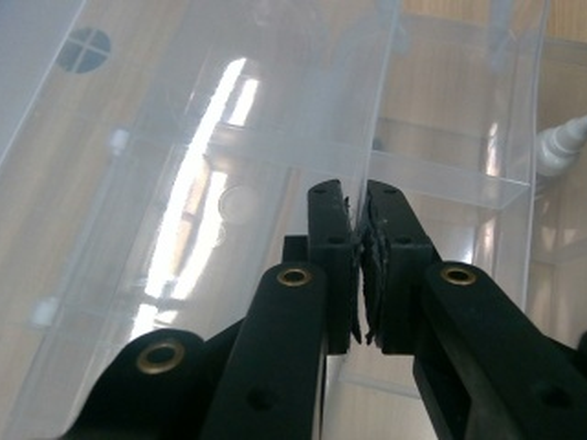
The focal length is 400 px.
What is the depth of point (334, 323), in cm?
8.5
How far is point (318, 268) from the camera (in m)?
0.078
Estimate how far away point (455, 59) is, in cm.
34.3
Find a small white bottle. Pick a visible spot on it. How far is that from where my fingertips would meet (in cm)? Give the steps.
Where the fingertips would meet: at (358, 227), depth: about 11.2 cm
Small white bottle: at (564, 143), depth: about 24.4 cm
Ahead = object depth - fingertip depth = 24.4 - 11.2 = 13.2 cm
Right of the fingertips: about 13.9 cm
Down from the fingertips: about -4.9 cm
Total distance = sqrt(ahead^2 + right^2 + down^2) = sqrt(13.2^2 + 13.9^2 + (-4.9)^2) = 19.8 cm
